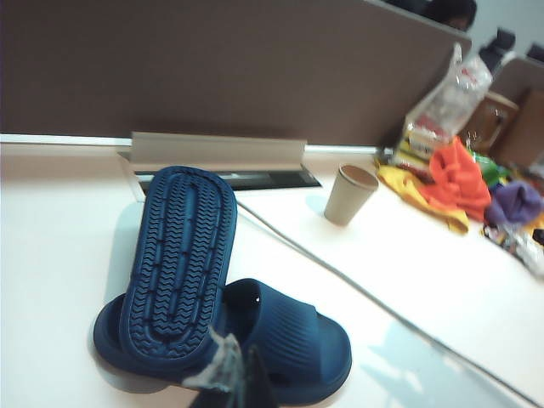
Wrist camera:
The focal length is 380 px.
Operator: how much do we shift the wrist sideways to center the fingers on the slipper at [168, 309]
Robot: 4.0 inches to the left, more or less.
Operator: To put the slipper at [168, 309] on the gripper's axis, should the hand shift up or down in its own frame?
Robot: It's down in the gripper's frame.
